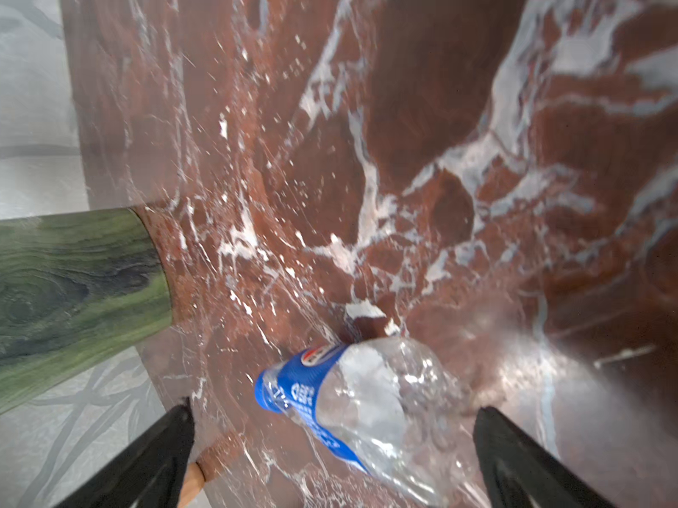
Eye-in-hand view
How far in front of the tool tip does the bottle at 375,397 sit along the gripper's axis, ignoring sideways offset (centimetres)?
2.5 cm
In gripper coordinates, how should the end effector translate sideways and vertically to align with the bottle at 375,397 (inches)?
0.9 in to the right, then 0.9 in down
